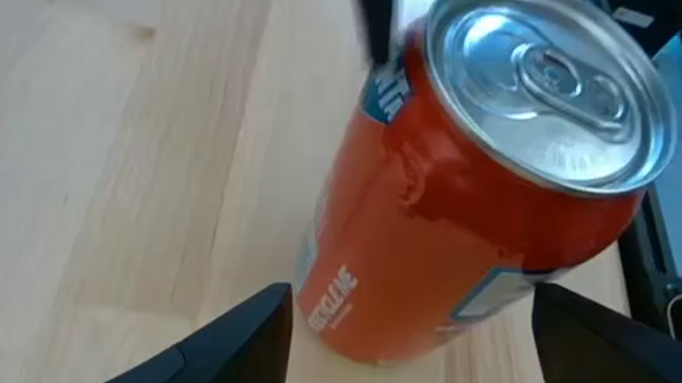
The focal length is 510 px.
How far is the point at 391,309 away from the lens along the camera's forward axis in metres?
0.13

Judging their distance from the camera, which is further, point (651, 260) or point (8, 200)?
point (651, 260)

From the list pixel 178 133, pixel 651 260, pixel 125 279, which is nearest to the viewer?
pixel 125 279

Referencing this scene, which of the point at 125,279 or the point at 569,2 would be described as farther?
the point at 125,279

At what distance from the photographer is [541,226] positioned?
0.09 m

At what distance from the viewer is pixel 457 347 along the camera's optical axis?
0.644 feet

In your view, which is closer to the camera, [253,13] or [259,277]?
[259,277]

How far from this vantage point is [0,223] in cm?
17.9

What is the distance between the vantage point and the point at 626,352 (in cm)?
6.9

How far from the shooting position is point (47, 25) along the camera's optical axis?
0.23m

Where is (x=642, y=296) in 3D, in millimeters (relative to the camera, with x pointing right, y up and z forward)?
(142, -49, 228)

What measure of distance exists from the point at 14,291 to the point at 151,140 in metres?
0.07

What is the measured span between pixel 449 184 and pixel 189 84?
0.17m

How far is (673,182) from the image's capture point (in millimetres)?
1545

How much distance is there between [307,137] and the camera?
229 millimetres

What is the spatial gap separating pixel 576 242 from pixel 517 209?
0.049 feet

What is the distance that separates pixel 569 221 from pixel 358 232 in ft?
0.16

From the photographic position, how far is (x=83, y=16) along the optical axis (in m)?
0.23

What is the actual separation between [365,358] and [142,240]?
0.303 ft

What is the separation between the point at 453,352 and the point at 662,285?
114 mm

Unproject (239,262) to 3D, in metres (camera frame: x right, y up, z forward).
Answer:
(-0.039, -0.027, 0.193)

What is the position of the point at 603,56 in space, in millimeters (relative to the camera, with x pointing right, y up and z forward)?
(56, 29, 106)

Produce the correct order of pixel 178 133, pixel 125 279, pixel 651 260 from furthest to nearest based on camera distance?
1. pixel 651 260
2. pixel 178 133
3. pixel 125 279
